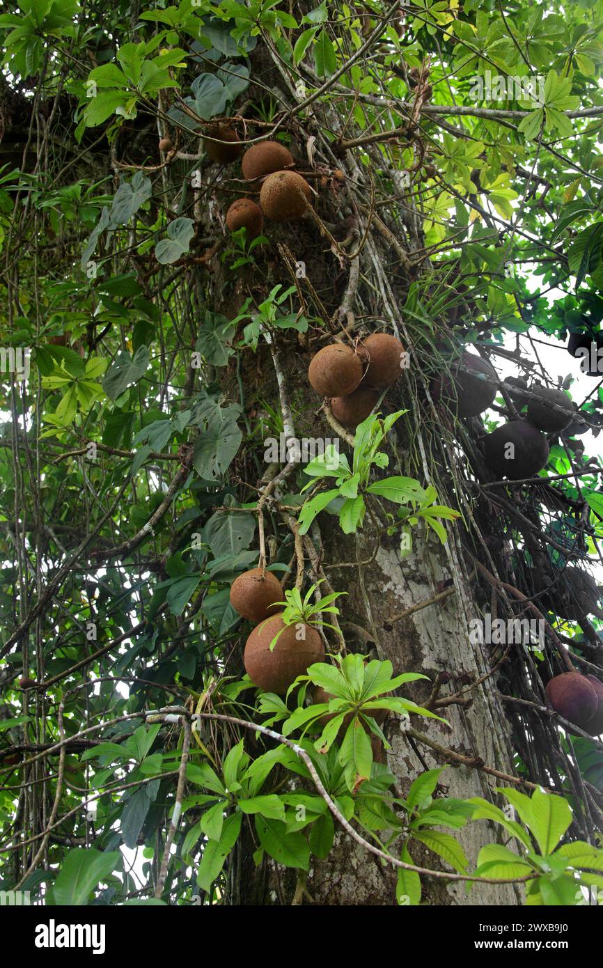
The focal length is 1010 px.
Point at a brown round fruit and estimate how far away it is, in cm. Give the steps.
Position in the image: (283, 653)
Edges: (247, 673), (317, 632)
Size in the image = sqrt((317 - 247)^2 + (673 - 632)^2) = 81 px
Physical size ≈ 17.3 cm
Depth = focal length * physical size / size in the image = 1010 * 17.3 / 81 = 215.7 cm
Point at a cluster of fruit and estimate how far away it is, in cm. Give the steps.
Position in the image: (257, 166)
Edges: (207, 131), (300, 217)
Size in the image = sqrt((300 - 207)^2 + (217 - 131)^2) = 127 px
Physical size ≈ 35.6 cm
Depth = focal length * physical size / size in the image = 1010 * 35.6 / 127 = 283.1 cm
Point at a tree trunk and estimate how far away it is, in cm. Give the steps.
Position in the image: (386, 574)
Edges: (258, 46), (427, 900)
Size in the image = sqrt((427 - 258)^2 + (900 - 46)^2) = 871 px
Physical size ≈ 212.9 cm
Depth = focal length * physical size / size in the image = 1010 * 212.9 / 871 = 246.9 cm
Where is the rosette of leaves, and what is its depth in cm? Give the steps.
Position in the image: (354, 703)
Edges: (324, 751), (386, 660)
Size in the image = sqrt((386 - 324)^2 + (751 - 660)^2) = 110 px
Physical size ≈ 21.2 cm
Depth = focal length * physical size / size in the image = 1010 * 21.2 / 110 = 194.7 cm
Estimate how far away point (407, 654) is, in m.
2.42
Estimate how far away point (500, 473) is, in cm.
321.4
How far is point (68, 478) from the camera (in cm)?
383.9
